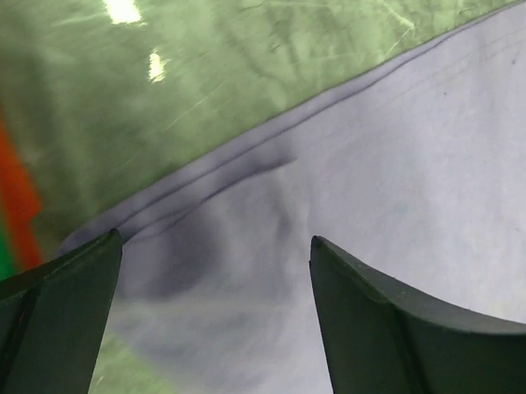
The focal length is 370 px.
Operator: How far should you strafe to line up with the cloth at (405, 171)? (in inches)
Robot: 4.1 in to the right
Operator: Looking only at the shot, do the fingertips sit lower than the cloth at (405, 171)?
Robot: yes
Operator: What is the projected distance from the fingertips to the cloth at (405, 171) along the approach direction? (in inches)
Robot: 2.4 in
